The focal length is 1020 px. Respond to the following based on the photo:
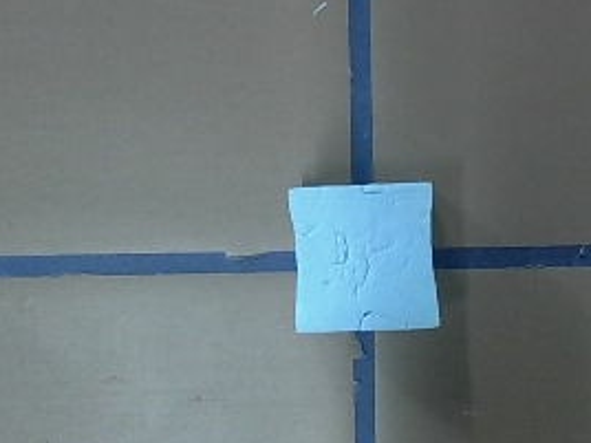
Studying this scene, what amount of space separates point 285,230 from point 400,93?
0.082m

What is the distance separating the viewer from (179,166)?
477mm

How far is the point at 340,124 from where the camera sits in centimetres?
47.2

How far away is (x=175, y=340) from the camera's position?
48.2cm

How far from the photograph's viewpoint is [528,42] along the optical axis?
0.464 metres

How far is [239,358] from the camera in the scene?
480 mm

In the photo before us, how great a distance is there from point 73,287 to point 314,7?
0.170 m

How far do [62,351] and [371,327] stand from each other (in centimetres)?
15.9

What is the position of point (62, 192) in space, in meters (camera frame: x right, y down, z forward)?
(-0.107, -0.013, 0.482)

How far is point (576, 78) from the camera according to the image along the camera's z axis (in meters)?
0.463

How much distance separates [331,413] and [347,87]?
152mm

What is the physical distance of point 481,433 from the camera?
0.474 m

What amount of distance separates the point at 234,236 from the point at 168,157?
4.7 centimetres

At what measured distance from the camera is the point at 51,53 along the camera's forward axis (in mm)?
478

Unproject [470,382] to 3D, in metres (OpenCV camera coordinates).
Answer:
(0.082, 0.076, 0.473)

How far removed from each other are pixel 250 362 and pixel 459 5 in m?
0.190

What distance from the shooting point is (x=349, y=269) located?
0.414m

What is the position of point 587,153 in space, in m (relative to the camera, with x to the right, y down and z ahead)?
(0.133, -0.031, 0.464)
